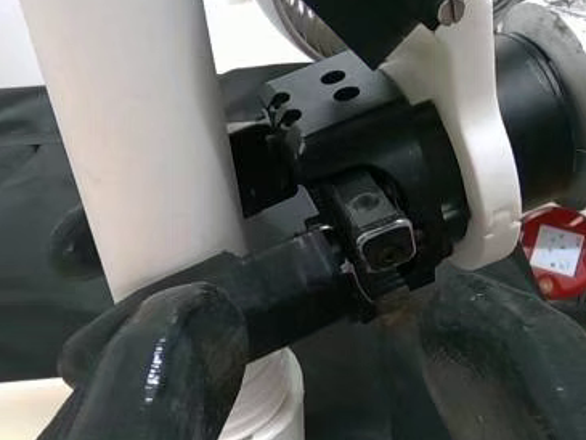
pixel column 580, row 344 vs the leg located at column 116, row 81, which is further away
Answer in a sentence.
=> I think the leg located at column 116, row 81.
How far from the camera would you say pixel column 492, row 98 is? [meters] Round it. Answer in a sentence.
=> Pixel column 492, row 98 sits about 0.15 m away.
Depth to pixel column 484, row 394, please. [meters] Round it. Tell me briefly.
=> Somewhere near 0.08 m.
